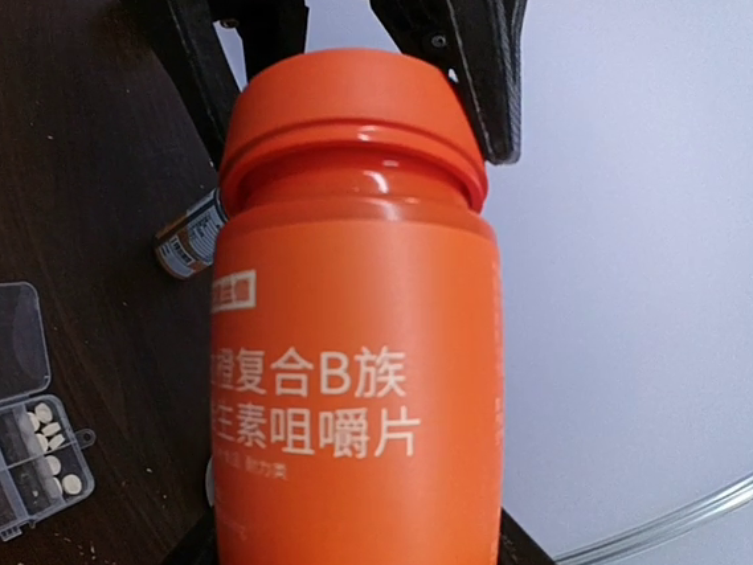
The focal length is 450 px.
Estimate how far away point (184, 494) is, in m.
0.293
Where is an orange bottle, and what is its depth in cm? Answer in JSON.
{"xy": [357, 375], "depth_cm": 5.7}
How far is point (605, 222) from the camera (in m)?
0.564
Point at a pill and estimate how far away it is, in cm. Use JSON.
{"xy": [72, 486], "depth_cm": 21.7}
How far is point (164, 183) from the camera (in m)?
0.432
